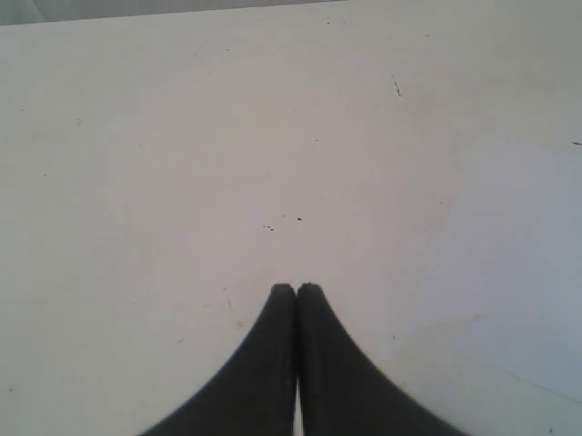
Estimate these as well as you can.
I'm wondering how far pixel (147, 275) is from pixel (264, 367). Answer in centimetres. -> 24.7cm.
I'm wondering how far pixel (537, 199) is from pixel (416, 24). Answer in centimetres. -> 34.7cm.
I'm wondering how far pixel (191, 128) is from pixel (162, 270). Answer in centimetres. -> 17.4cm.
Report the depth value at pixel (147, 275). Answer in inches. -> 12.0in.
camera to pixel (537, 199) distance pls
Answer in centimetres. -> 33.3cm.
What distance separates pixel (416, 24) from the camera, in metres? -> 0.593m.
